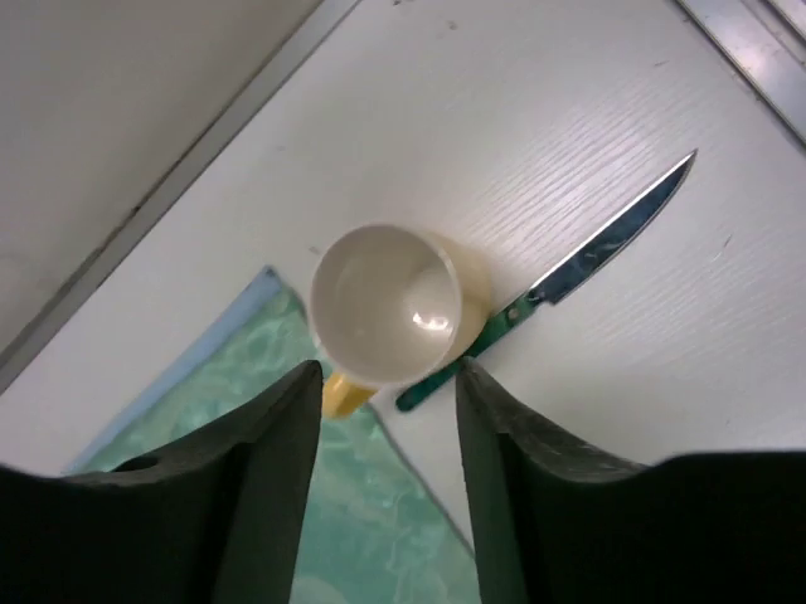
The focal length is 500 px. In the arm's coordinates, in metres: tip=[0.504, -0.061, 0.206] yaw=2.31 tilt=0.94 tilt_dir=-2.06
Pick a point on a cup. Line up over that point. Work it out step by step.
Cup: at (418, 305)
Going straight down, the gripper lands at: (514, 333)
Gap right in the image ~ -0.062 m
Gap up in the image ~ 0.018 m
Image right, in the arm's axes = (cos(yaw), sin(yaw)) = (cos(2.31), sin(2.31)) = (-0.674, 0.739)
Image up, in the arm's axes = (-sin(yaw), cos(yaw)) = (-0.739, -0.674)
Move = gap right * image right + gap up * image up = -0.062 * (-0.674, 0.739) + 0.018 * (-0.739, -0.674) = (0.028, -0.058) m
Target = tip + move = (0.504, -0.061) + (0.028, -0.058) = (0.532, -0.119) m
Distance to move = sqrt(0.028**2 + (-0.058)**2) = 0.064 m
Already lined up (within 0.02 m)? 0.064 >= 0.02, so no
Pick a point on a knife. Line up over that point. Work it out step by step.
Knife: at (595, 252)
Going straight down, the gripper lands at: (514, 333)
Gap right in the image ~ 0.047 m
Gap up in the image ~ 0.047 m
Image right, in the arm's axes = (cos(yaw), sin(yaw)) = (cos(2.31), sin(2.31)) = (-0.674, 0.739)
Image up, in the arm's axes = (-sin(yaw), cos(yaw)) = (-0.739, -0.674)
Move = gap right * image right + gap up * image up = 0.047 * (-0.674, 0.739) + 0.047 * (-0.739, -0.674) = (-0.066, 0.003) m
Target = tip + move = (0.504, -0.061) + (-0.066, 0.003) = (0.438, -0.058) m
Distance to move = sqrt((-0.066)**2 + 0.003**2) = 0.066 m
Already lined up (within 0.02 m)? 0.066 >= 0.02, so no
